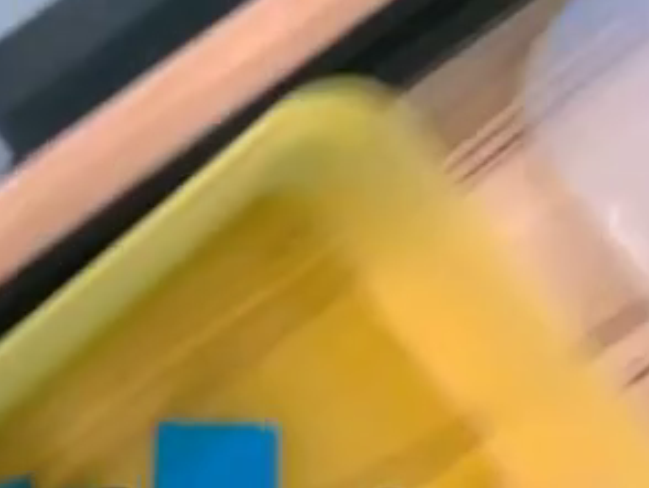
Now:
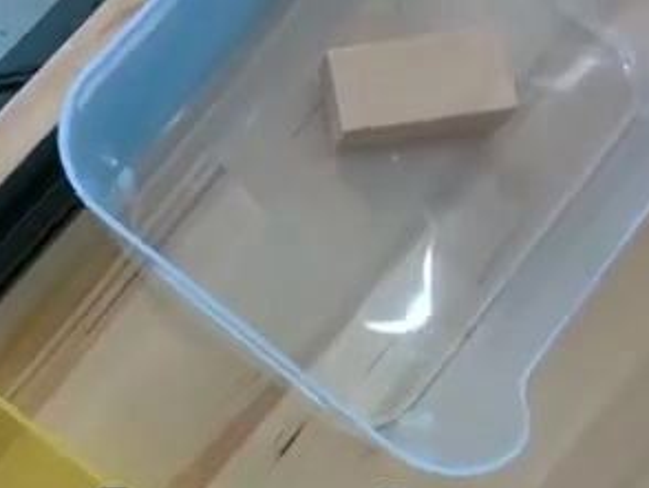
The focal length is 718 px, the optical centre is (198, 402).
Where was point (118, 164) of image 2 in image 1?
out of view
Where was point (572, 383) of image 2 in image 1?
out of view
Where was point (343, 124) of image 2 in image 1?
out of view
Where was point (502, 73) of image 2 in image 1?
out of view
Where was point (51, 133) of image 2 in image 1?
out of view
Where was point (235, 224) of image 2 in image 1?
out of view
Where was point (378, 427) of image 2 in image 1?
out of view
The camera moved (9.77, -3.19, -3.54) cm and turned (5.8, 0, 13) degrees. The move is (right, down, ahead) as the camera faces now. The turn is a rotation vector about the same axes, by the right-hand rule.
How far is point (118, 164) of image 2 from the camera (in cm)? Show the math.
In image 1: out of view, so can't triangulate
Estimated depth ≈ 24.4 cm
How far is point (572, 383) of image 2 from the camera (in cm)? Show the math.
In image 1: out of view, so can't triangulate
Estimated depth ≈ 24.9 cm
